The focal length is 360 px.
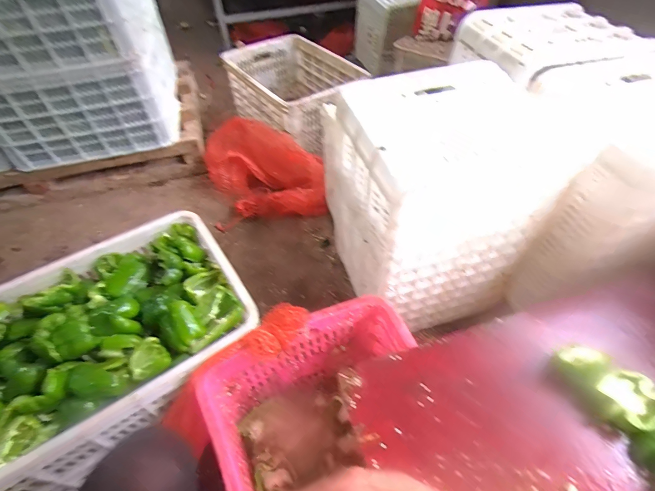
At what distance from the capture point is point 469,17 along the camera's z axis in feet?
2.789

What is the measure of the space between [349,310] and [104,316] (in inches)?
17.34

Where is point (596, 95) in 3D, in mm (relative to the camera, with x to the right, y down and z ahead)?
(489, -273, 647)

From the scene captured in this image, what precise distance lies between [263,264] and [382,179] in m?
0.596

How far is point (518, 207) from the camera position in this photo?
0.615 meters

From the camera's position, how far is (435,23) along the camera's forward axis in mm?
1278

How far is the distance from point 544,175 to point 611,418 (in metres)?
0.355

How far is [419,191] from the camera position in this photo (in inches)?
21.31

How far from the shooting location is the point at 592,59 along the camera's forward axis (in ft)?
2.372

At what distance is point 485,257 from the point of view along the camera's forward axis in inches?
28.07

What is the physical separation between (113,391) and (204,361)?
5.54 inches

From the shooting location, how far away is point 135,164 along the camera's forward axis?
120.9 centimetres

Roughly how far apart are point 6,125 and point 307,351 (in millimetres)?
992

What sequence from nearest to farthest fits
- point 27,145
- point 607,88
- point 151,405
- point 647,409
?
point 647,409, point 151,405, point 607,88, point 27,145

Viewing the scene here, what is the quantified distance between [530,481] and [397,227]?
1.231 ft

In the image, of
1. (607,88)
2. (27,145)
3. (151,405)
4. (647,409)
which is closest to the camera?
(647,409)

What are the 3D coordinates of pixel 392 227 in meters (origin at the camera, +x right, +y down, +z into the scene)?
(0.103, -0.029, 0.562)

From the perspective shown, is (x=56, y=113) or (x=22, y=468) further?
(x=56, y=113)

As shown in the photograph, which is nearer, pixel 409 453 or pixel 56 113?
pixel 409 453

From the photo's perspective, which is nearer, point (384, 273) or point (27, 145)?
point (384, 273)

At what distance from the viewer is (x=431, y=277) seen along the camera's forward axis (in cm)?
72.6

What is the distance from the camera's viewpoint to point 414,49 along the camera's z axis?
4.502 feet

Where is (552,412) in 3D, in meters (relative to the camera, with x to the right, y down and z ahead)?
(0.319, 0.237, 0.505)
